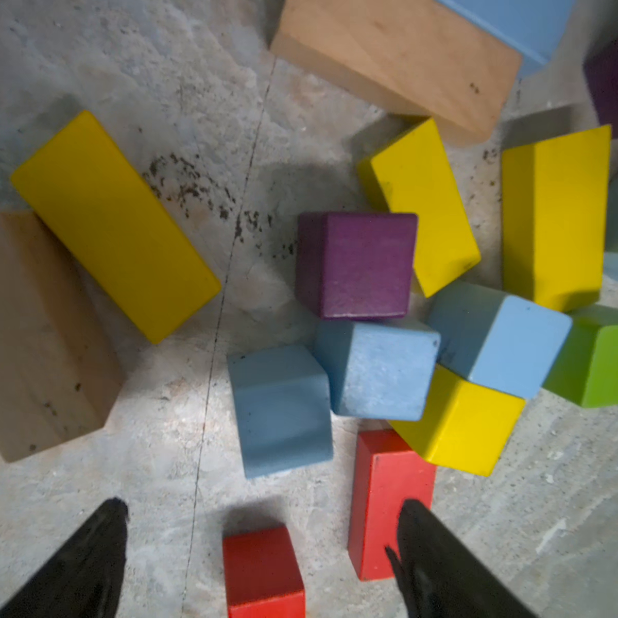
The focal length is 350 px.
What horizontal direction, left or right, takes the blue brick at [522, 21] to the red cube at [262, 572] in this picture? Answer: left
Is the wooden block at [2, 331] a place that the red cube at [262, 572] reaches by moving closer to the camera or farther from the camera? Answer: closer
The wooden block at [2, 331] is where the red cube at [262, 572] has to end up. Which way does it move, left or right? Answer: left
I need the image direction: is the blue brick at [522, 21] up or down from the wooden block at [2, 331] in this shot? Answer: up
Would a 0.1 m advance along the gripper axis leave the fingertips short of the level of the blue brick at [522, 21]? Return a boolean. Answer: false
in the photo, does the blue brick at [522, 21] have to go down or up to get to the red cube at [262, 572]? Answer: down
